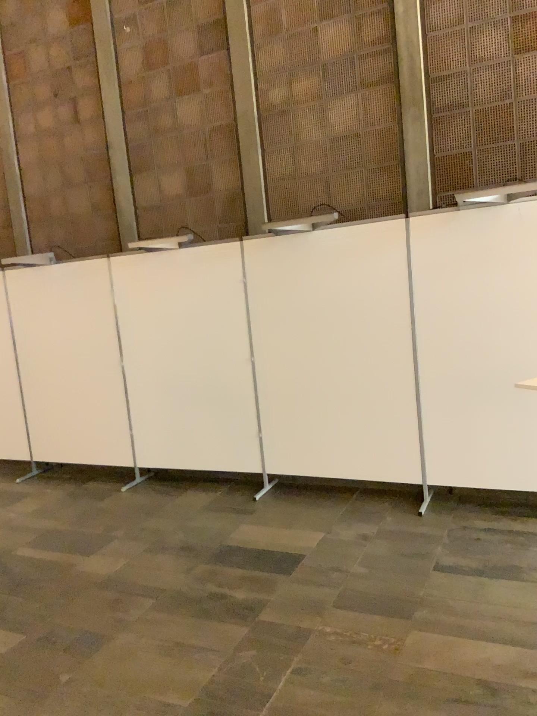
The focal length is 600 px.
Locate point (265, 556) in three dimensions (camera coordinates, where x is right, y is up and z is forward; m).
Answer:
(-0.01, -1.21, 3.51)

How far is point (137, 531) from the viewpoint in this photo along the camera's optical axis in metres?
4.04

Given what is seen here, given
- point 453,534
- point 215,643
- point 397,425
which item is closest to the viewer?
point 215,643

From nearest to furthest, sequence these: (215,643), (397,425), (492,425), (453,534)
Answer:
(215,643) < (453,534) < (492,425) < (397,425)

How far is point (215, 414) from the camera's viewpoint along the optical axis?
4730 millimetres

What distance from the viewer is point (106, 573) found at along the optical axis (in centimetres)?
348

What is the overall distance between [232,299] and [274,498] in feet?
4.98

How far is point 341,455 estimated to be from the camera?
4.33 metres

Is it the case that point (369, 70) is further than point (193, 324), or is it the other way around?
point (193, 324)

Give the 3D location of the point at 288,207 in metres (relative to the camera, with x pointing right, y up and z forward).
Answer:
(0.16, 1.07, 4.49)

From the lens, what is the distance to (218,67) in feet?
14.8

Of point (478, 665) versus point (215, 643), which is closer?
point (478, 665)

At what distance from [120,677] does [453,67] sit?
3.90 metres

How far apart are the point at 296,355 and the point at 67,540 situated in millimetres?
2013

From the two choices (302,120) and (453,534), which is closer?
(453,534)

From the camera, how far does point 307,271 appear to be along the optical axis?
13.9ft

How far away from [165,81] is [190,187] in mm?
854

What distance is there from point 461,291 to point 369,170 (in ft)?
3.57

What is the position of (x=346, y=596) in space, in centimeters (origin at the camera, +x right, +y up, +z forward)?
(40, -123, 300)

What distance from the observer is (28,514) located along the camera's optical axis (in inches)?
177

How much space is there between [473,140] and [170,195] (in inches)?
92.7

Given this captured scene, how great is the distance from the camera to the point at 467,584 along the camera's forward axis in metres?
3.02

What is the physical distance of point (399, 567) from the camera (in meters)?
3.24
